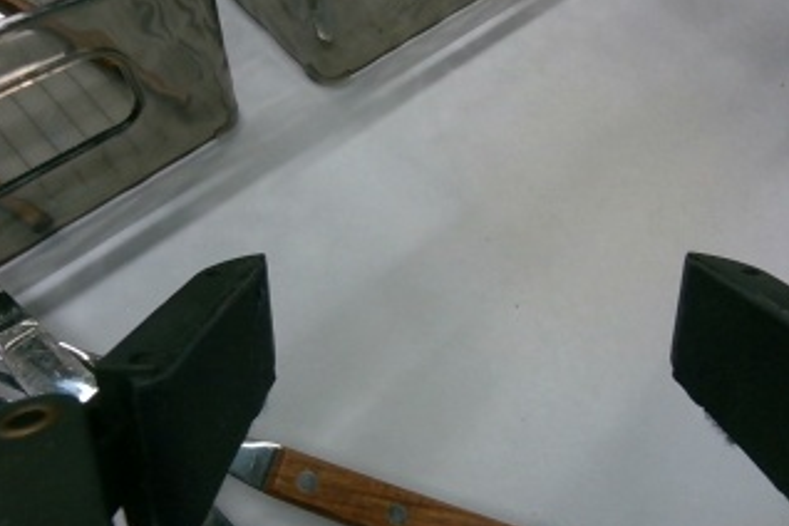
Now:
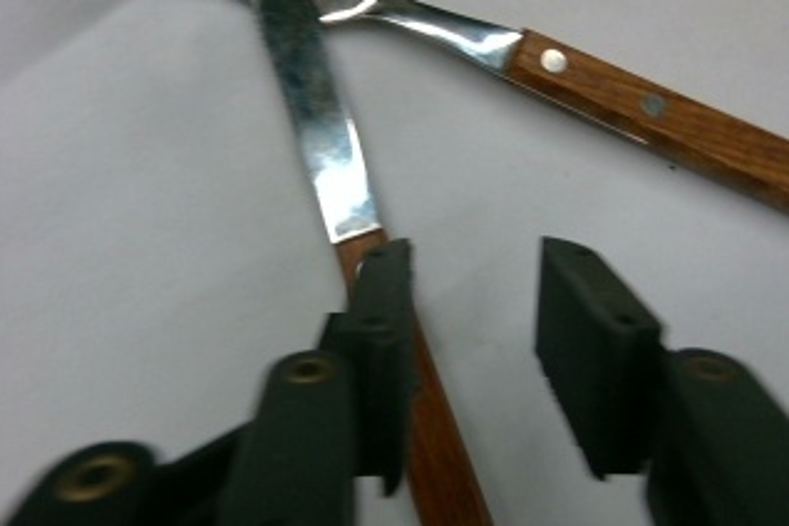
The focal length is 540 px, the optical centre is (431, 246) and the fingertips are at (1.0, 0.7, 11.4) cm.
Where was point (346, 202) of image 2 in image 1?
out of view
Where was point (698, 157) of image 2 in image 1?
out of view
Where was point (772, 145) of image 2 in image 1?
out of view
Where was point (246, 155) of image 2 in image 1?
out of view
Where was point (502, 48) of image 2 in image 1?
[263, 465]
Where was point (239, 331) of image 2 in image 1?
out of view
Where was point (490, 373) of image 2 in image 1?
out of view
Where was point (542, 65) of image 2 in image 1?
[295, 487]
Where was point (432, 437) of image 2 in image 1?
out of view
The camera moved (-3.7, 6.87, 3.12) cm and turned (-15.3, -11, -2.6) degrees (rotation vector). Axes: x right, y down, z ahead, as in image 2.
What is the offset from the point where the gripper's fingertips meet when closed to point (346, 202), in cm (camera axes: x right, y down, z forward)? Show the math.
Match in image 1: out of view, so can't triangulate
Estimated depth ≈ 14.0 cm
Right of the camera = (x - centre x) · depth / focal length = (346 - 431) · 14.0 / 540 = -2.2 cm
Down from the camera = (y - centre y) · depth / focal length = (202 - 246) · 14.0 / 540 = -1.1 cm
Offset = (right, down, depth) - fingertips = (-2.2, -1.1, 14.0) - (1.0, 0.7, 11.4) = (-3.2, -1.8, 2.6) cm
Between the fingers? no
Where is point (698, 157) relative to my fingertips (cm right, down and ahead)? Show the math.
Match in image 1: out of view, so can't triangulate
Estimated depth ≈ 13.4 cm
Right of the camera = (x - centre x) · depth / focal length = (698 - 431) · 13.4 / 540 = 6.6 cm
Down from the camera = (y - centre y) · depth / focal length = (157 - 246) · 13.4 / 540 = -2.2 cm
Offset = (right, down, depth) - fingertips = (6.6, -2.2, 13.4) - (1.0, 0.7, 11.4) = (5.6, -2.9, 2.0) cm
Between the fingers? no
